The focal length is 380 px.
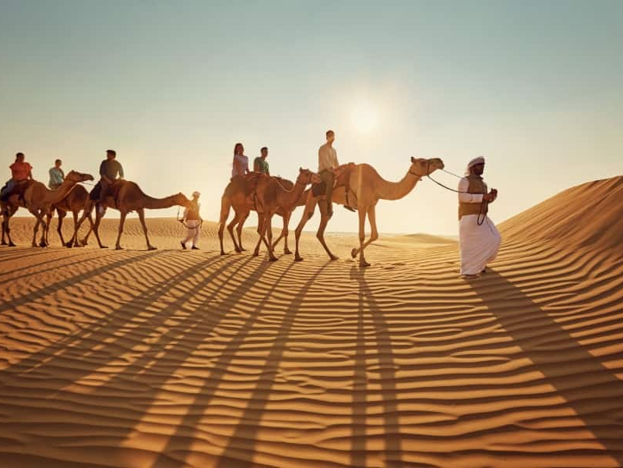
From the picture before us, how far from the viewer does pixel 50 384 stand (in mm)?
3811

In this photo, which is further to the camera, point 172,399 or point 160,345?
point 160,345

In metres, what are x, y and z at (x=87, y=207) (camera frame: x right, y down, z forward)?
(-7.48, -0.90, 12.92)

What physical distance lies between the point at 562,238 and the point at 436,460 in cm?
592

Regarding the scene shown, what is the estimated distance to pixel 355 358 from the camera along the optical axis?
421 cm

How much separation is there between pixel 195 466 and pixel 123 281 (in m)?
5.64

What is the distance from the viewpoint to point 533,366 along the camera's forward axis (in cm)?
351

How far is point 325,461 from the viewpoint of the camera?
8.61 ft

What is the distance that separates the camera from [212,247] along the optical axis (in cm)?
2250

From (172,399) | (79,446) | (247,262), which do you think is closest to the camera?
(79,446)

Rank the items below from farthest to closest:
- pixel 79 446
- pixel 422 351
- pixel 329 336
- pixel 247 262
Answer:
pixel 247 262
pixel 329 336
pixel 422 351
pixel 79 446

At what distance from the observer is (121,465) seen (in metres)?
2.58

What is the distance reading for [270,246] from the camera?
1055 centimetres

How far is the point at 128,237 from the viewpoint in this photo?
92.5 ft

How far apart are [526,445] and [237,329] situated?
12.3 ft

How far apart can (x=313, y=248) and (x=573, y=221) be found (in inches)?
675

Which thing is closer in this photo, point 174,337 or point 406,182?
point 174,337

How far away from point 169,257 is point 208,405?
7050 mm

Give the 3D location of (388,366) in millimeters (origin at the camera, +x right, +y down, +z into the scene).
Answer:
(813, 1389, 3925)

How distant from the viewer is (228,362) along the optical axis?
436cm

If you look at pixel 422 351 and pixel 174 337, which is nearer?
pixel 422 351

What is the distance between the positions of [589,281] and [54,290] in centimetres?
855

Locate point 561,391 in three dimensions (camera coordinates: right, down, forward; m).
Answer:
(2.11, 1.33, 3.11)
